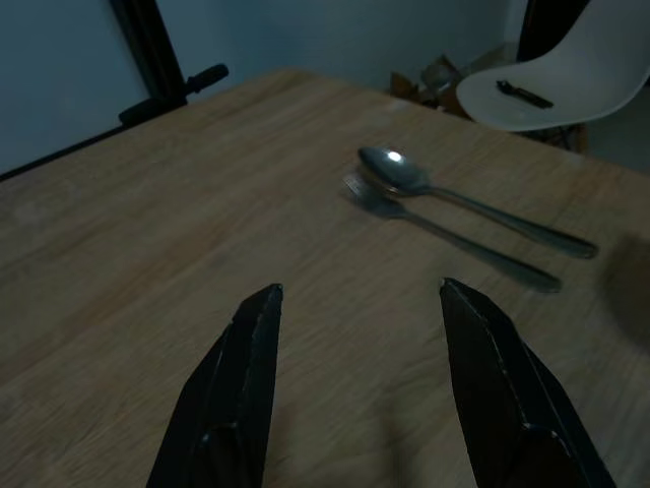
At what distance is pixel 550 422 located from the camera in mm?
64

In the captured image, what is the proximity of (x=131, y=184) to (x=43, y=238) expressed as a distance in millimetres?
85

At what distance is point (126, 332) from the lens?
0.839 ft

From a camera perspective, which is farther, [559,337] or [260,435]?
[559,337]

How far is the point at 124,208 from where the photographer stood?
0.355 meters

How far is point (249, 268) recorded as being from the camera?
0.941 ft

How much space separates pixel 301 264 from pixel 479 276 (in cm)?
11.6

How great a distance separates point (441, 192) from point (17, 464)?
0.304 meters

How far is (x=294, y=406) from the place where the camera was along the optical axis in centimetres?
21.0

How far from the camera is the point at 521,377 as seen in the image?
71 millimetres

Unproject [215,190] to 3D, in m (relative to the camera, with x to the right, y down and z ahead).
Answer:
(-0.097, -0.042, 0.363)

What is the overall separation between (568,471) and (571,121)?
104.6cm

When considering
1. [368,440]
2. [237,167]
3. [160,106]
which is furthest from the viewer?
[160,106]

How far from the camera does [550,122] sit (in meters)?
0.937

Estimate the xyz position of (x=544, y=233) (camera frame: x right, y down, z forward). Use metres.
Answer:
(0.148, -0.004, 0.283)

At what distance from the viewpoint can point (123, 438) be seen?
20.6 cm

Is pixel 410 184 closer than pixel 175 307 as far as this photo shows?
No

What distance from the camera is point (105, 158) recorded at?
1.391 feet

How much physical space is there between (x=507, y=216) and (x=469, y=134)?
125mm

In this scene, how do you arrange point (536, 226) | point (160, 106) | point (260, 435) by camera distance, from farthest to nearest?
point (160, 106) → point (536, 226) → point (260, 435)

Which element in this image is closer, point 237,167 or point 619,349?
point 619,349

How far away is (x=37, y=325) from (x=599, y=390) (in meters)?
0.326

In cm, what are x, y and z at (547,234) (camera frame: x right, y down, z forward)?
(15.0, -0.3, 28.3)
